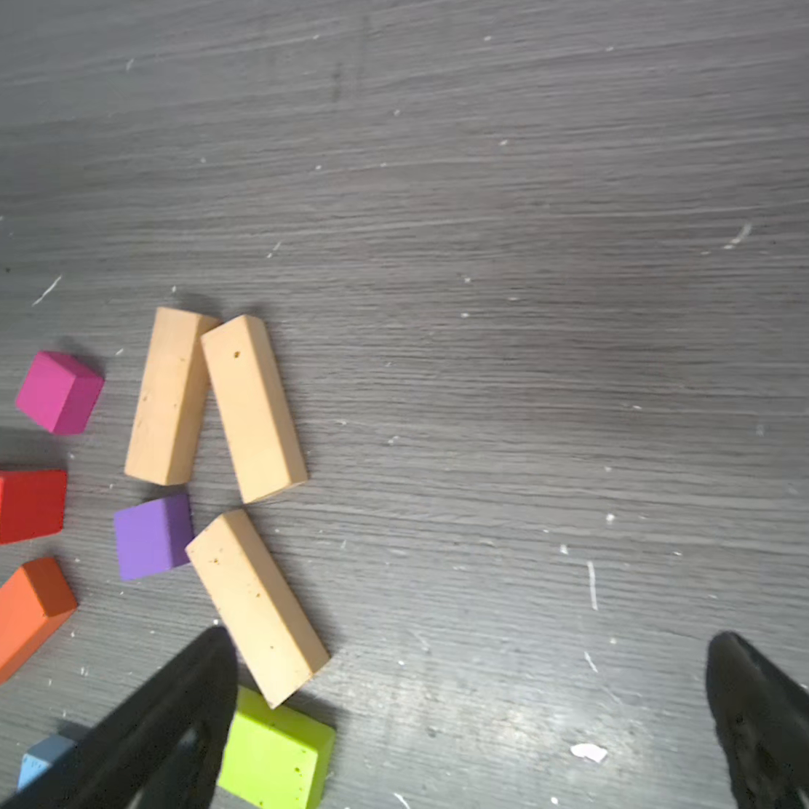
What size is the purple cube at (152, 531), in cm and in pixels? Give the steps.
Physical span: about 3.0 cm
Opposite edges: (145, 503), (163, 570)
Span in the image = sqrt((163 - 145)^2 + (570 - 503)^2) = 69 px
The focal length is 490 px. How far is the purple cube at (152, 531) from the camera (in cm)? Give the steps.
Depth = focal length * physical span / span in the image = 490 * 3.0 / 69 = 21.3 cm
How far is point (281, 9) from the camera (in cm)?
24.3
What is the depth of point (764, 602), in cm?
17.3
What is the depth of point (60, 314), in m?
0.263
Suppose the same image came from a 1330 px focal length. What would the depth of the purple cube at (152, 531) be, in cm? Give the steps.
Depth = focal length * physical span / span in the image = 1330 * 3.0 / 69 = 57.8 cm
